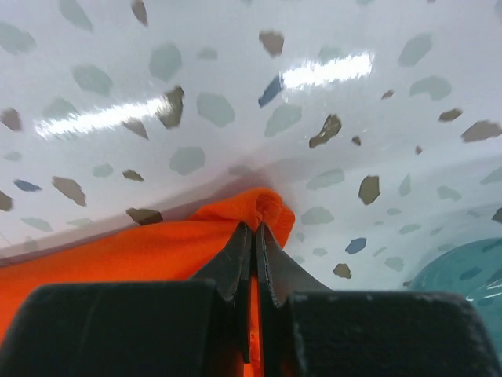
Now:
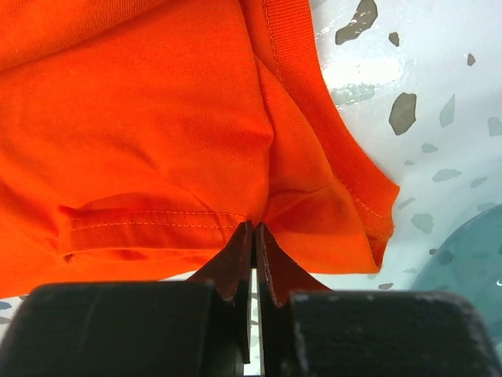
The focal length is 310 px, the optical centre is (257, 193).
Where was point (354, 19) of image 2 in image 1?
[322, 131]
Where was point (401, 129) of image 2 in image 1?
[369, 200]
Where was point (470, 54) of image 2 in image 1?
[417, 146]
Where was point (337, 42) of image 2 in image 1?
[311, 147]
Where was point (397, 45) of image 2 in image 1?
[359, 145]
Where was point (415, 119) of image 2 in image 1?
[379, 193]
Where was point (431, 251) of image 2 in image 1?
[404, 284]
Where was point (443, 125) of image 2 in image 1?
[402, 195]
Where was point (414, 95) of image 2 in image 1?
[377, 177]
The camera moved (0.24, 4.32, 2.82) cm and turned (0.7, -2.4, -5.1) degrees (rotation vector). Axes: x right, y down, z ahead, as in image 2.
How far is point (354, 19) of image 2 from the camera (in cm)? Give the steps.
Same point in image 1: (322, 131)
Lens distortion: small
With the camera's turn undone = (322, 131) rotated by (-0.7, 2.4, 5.1) degrees = (341, 141)
Shift in y = 141 − 19 = 122 px
Pixels from centre = 141 − 193 = -52 px
Depth = (focal length × move down − pixels from centre × move ahead) / shift = (310 × 4.32 − (-52) × 2.82) / 122 = (1339.2 − (-146.64)) / 122 = 1485.84 / 122 = 12.2 cm
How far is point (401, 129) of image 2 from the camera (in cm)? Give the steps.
Same point in image 1: (369, 200)
Lens distortion: small
With the camera's turn undone = (369, 200) rotated by (-0.7, 2.4, 5.1) degrees = (383, 215)
Shift in y = 215 − 129 = 86 px
Pixels from centre = 215 − 193 = 22 px
Depth = (focal length × move down − pixels from centre × move ahead) / shift = (310 × 4.32 − 22 × 2.82) / 86 = (1339.2 − 62.04) / 86 = 1277.16 / 86 = 14.9 cm
